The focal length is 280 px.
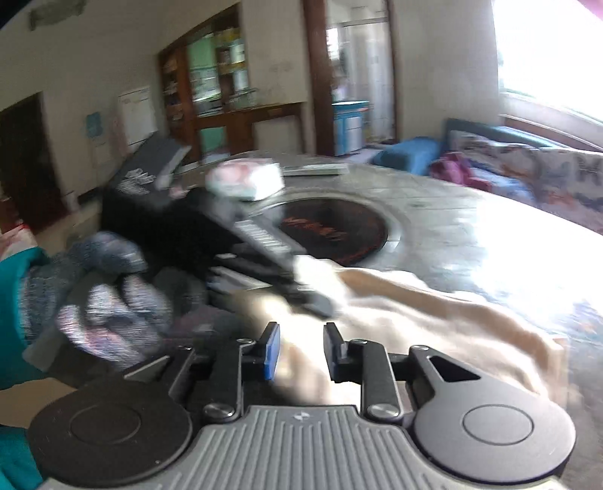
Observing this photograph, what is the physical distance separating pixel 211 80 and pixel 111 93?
1.668 meters

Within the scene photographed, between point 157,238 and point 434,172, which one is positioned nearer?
point 157,238

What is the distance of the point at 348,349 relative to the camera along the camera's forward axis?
99 mm

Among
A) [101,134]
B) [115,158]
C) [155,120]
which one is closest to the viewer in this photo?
[101,134]

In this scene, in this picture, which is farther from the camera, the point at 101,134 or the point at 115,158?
the point at 115,158

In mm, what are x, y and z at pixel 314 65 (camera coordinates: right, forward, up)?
(113, 2003, 1700)

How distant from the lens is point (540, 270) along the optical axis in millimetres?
279

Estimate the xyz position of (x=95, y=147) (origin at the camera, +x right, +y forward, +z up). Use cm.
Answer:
(-292.1, 294.9, 160.9)

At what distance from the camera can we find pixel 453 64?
1339 mm

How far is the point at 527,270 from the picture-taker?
283 mm

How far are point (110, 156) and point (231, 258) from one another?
4357 millimetres

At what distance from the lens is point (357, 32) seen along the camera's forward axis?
10.015 ft

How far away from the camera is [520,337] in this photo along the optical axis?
17.8 cm

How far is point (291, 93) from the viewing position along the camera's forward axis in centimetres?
229.6

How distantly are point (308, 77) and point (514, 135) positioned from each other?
1.764 m

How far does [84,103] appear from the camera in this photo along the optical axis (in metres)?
2.523

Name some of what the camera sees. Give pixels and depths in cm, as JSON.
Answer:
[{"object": "garment", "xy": [433, 309], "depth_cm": 22.5}, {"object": "table", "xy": [490, 226], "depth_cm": 38.2}]

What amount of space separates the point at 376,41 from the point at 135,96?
3.615m
